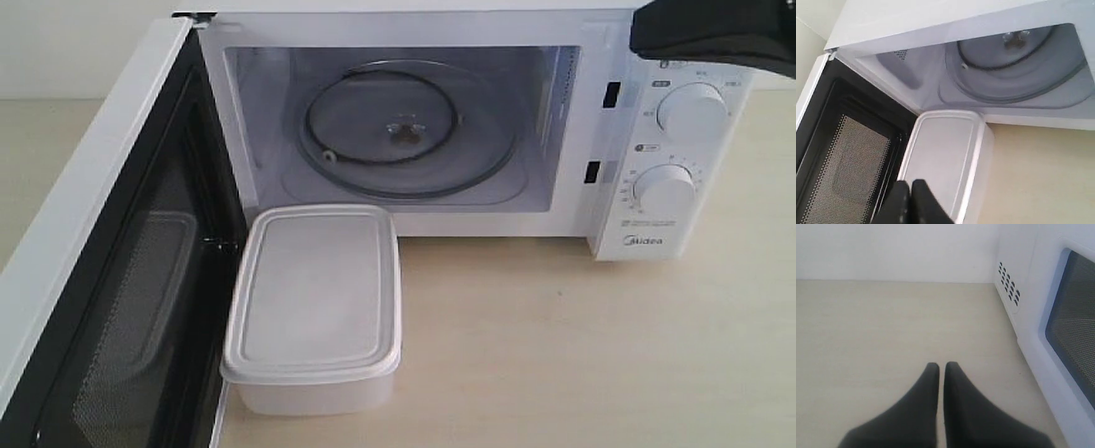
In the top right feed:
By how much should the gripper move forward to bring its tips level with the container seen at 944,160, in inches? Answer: Approximately 11.5 inches
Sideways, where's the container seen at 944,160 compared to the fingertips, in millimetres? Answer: Right 55 millimetres
